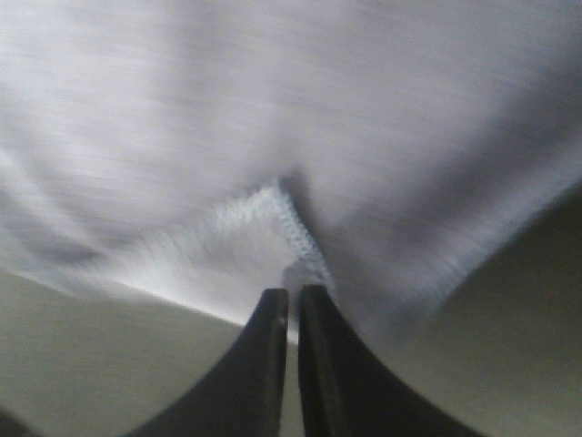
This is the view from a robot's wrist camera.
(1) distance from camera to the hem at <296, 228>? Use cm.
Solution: 12.2 centimetres
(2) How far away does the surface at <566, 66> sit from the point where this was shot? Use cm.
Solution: 9.2 centimetres
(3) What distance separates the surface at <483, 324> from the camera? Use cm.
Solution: 12.5 centimetres
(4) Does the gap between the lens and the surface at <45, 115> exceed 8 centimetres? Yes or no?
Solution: yes
